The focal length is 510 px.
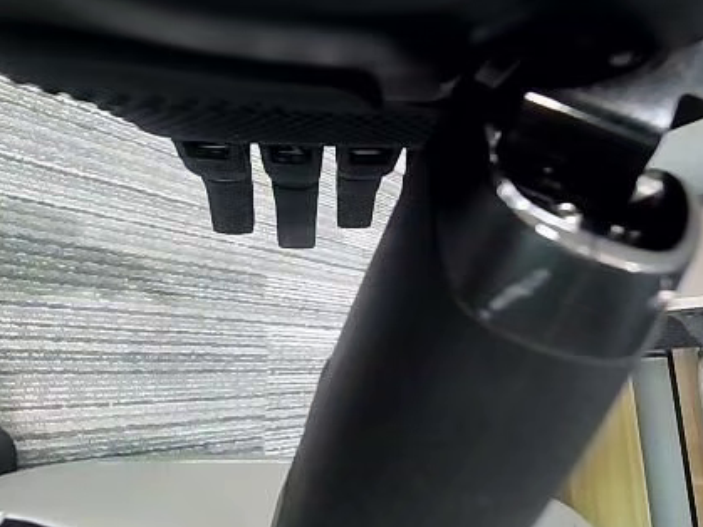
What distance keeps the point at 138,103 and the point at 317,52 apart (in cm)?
2.7

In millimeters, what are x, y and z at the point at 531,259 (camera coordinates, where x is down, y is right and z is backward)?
(0, 17, -49)

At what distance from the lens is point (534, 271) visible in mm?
49

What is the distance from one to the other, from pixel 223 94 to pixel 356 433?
0.046 meters

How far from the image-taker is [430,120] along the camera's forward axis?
0.240 ft

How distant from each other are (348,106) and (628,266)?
4.0 centimetres

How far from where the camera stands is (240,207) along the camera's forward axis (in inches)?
7.19

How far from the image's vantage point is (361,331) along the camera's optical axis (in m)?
0.064

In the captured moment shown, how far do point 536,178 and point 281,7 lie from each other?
0.118 ft

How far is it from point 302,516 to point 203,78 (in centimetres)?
6.0

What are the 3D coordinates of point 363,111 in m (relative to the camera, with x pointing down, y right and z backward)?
(-0.021, 0.002, -0.070)

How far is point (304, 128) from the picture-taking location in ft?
0.255

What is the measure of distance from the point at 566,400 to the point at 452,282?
0.059 ft

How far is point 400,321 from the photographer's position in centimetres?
5.8

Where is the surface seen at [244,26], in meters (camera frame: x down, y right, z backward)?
(-0.024, -0.011, -0.051)

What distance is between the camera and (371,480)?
64 millimetres

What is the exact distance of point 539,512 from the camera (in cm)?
6.5

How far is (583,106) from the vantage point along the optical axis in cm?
5.8
